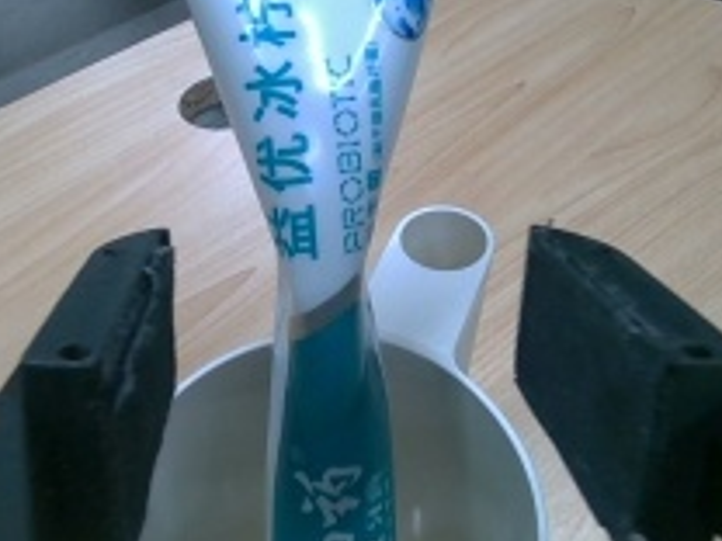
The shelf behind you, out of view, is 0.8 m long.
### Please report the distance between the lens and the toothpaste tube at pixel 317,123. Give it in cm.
Around 10.5 cm.

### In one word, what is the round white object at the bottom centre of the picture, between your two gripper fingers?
Cup

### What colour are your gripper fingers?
Black

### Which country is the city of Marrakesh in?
Morocco

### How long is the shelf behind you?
The shelf behind you is 0.8 m long.

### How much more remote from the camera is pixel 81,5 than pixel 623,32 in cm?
Around 123.5 cm.

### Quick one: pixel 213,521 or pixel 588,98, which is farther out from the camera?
Pixel 588,98.

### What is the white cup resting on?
The white cup is resting on a wooden-looking surface.

